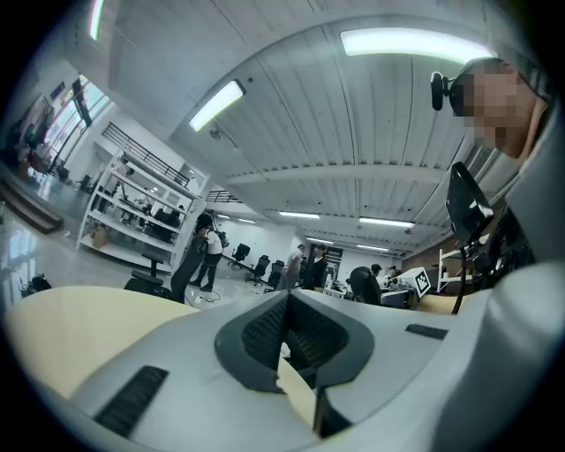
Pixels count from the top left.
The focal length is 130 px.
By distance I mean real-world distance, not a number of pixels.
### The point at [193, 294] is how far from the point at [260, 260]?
2.99 m

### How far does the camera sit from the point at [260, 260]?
4.98 m

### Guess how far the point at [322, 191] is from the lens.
2.94 m

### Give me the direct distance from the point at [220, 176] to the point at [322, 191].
2.83 m

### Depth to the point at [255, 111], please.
1.52 m

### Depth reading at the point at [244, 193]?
4.33 m

